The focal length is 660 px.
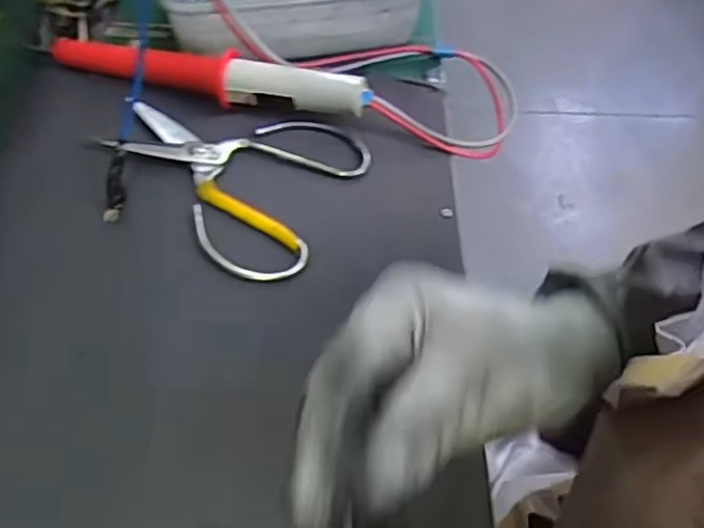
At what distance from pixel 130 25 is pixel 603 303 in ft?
1.597

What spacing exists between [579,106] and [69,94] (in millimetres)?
1412

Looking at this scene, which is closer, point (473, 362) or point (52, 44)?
point (473, 362)

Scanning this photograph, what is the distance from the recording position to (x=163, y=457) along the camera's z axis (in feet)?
1.222

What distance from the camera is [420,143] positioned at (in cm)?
51.9

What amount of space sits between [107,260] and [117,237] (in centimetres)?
2.1

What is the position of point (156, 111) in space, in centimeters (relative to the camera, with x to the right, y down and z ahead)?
(-15.1, -11.8, 51.4)

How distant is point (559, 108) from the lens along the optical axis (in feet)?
5.350

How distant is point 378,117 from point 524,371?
31.5cm

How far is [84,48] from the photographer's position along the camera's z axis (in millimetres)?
523

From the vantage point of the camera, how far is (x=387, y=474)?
205 mm

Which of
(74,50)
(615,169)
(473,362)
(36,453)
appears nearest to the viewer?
(473,362)

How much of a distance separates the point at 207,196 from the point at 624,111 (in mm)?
1475

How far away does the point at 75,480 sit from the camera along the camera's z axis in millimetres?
374

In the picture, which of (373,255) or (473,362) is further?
(373,255)

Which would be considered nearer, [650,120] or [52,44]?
[52,44]

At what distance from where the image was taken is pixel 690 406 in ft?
0.663

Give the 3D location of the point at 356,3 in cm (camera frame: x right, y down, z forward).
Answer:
(0.4, -21.0, 53.5)

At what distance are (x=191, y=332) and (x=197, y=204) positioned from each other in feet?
0.339

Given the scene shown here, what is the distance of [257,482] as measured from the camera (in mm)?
340

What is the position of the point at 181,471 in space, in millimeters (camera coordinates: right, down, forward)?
(-94, 114, 365)

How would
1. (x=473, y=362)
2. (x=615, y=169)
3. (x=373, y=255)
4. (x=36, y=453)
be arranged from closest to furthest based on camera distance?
(x=473, y=362), (x=36, y=453), (x=373, y=255), (x=615, y=169)

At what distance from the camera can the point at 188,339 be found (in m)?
0.402
